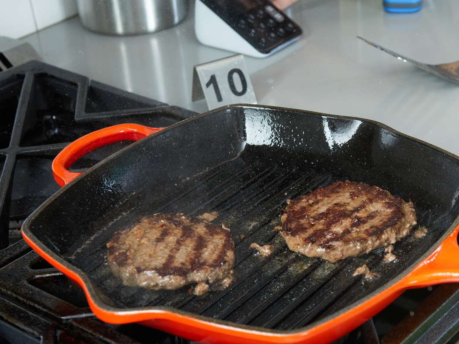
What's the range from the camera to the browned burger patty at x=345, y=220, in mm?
Around 701 millimeters.
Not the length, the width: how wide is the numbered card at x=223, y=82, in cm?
Best guess: 5.2 centimeters.
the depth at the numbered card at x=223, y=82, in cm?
About 90.7 centimeters.
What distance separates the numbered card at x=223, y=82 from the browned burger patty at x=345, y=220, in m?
Approximately 0.263 meters.
